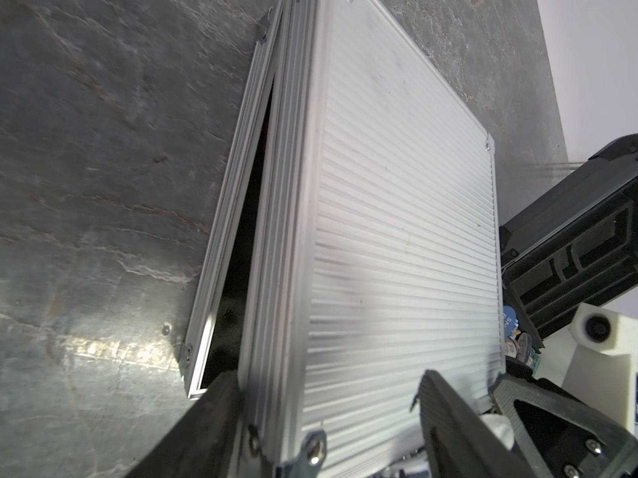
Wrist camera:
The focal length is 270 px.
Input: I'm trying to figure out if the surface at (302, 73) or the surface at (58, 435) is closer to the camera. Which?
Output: surface at (302, 73)
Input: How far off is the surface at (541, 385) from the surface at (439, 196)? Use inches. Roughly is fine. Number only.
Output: 6
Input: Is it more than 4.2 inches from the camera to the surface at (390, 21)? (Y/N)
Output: Y.
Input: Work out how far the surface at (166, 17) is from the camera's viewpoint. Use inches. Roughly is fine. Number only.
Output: 5
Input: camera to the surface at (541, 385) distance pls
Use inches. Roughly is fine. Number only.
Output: 7
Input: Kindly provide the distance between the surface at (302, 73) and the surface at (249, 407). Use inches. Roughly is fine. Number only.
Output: 4
